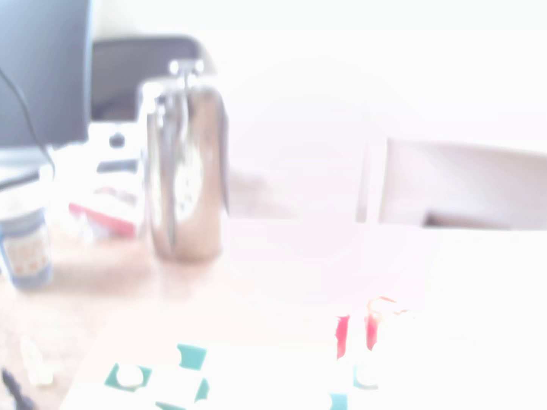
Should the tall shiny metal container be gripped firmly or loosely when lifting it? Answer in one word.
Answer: Firmly
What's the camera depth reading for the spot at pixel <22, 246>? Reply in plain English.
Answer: About 38.9 centimetres from the camera.
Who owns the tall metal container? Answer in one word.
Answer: Unknown
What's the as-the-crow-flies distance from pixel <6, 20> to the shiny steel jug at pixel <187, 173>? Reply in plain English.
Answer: ~52.9 centimetres
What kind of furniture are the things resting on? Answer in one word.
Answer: Table
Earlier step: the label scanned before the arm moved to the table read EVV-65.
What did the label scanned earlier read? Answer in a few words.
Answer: It read EVV-65
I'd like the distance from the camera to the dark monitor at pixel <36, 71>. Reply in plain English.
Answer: The camera is 65.1 centimetres from the dark monitor at pixel <36, 71>.
